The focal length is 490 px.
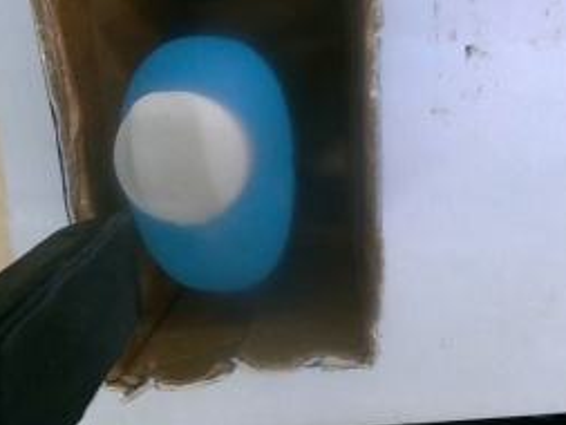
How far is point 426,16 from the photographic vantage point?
0.945 ft

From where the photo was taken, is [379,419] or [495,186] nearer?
[495,186]

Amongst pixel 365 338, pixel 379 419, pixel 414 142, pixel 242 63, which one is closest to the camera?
pixel 242 63

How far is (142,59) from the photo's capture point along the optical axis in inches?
8.44

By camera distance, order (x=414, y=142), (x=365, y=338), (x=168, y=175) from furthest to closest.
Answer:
1. (x=414, y=142)
2. (x=365, y=338)
3. (x=168, y=175)

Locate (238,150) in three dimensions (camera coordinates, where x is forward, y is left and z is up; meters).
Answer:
(0.121, 0.011, 0.015)

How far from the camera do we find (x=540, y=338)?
0.33 metres

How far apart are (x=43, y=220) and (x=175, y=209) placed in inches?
10.28

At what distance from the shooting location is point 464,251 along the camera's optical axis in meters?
0.32

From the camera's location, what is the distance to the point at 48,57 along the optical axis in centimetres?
14.6

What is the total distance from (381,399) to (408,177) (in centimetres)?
16.0

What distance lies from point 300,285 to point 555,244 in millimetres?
191

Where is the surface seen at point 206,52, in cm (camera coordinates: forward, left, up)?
(14.1, 2.2, 4.6)

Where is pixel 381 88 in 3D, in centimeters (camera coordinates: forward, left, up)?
(29.9, -6.2, 7.8)

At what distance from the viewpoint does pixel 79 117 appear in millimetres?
157

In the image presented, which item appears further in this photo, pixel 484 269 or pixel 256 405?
pixel 256 405

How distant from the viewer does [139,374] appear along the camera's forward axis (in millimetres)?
178

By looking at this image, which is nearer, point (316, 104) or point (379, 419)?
point (316, 104)

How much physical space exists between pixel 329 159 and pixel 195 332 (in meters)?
0.15

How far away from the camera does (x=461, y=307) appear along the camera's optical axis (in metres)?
0.33

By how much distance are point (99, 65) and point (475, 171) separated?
0.23 meters

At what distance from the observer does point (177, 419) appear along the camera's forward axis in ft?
1.18

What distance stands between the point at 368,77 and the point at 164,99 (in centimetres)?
6.1
